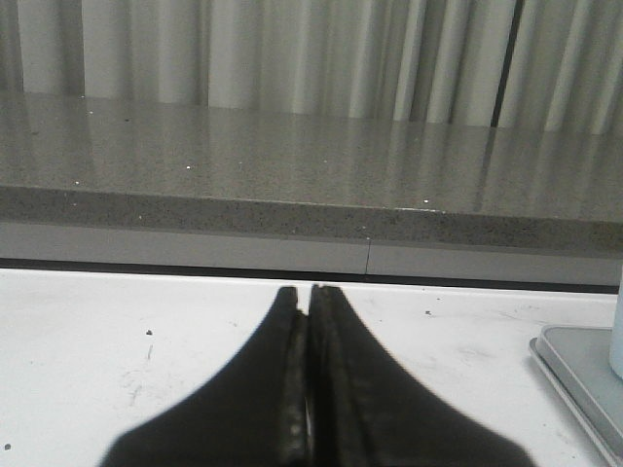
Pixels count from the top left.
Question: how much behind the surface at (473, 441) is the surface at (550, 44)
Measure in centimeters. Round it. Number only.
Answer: 103

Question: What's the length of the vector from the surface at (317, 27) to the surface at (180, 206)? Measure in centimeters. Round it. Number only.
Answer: 65

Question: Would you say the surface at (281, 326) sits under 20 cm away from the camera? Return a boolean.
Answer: true

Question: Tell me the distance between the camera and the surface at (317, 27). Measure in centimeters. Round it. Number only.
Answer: 102

